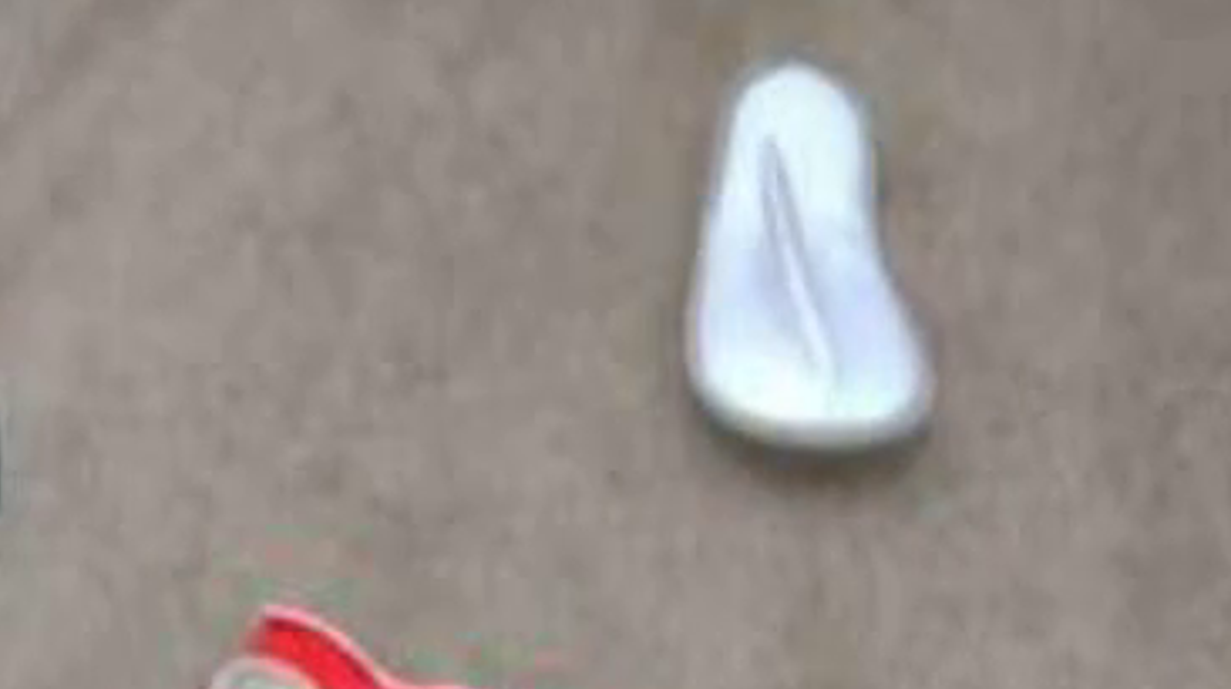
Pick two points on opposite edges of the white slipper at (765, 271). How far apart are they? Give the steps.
Real size: about 9.6 cm
Opposite edges: (695, 289), (881, 242)
Size in pixels = sqrt((881 - 695)^2 + (289 - 242)^2) = 192 px
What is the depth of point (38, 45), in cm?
101.8
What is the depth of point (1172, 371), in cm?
78.4
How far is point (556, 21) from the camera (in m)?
1.037
